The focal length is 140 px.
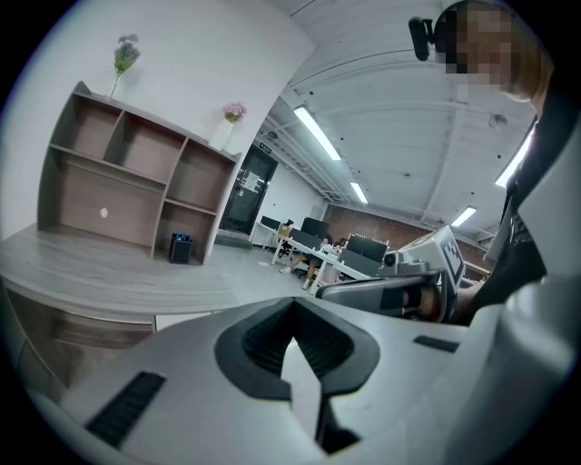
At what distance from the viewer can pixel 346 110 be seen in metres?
1.246

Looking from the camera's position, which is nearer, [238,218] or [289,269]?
[289,269]

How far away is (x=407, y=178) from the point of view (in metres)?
1.907

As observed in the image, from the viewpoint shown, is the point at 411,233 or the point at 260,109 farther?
the point at 411,233

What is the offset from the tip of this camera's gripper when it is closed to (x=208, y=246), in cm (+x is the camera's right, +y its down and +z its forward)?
(-35.8, 0.9, 42.0)

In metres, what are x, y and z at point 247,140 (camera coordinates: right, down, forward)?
(-0.217, -0.459, 0.595)

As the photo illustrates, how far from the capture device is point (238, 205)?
2.864m

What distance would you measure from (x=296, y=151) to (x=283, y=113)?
2.739 ft

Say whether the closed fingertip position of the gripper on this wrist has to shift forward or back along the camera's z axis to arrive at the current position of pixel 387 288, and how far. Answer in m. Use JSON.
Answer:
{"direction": "back", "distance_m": 0.023}

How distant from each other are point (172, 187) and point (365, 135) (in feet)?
7.116

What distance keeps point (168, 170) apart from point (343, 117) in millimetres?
1927

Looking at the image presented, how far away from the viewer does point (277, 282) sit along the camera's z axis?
196.3 centimetres

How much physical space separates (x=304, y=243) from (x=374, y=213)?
2946 millimetres

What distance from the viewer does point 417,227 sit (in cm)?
301.3

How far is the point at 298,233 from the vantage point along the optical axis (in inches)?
91.26

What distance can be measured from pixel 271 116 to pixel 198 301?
2.418m

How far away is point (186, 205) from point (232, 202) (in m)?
2.548

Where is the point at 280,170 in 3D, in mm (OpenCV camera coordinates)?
(-244, -1525, 3209)

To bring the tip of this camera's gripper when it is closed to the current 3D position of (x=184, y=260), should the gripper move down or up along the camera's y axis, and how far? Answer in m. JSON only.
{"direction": "down", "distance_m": 0.057}

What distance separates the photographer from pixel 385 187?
256.8 centimetres

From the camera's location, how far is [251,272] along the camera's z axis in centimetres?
197.0

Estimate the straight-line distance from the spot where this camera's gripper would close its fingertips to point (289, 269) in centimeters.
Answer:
246.1

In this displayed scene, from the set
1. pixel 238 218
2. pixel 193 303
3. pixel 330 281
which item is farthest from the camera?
pixel 238 218

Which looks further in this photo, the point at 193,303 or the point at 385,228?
the point at 385,228

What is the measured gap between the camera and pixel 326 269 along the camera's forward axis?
2.021m

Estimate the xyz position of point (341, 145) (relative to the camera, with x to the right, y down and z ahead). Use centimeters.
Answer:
(83.1, -141.1, 195.2)

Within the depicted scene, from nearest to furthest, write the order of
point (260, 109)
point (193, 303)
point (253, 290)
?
point (193, 303) < point (260, 109) < point (253, 290)
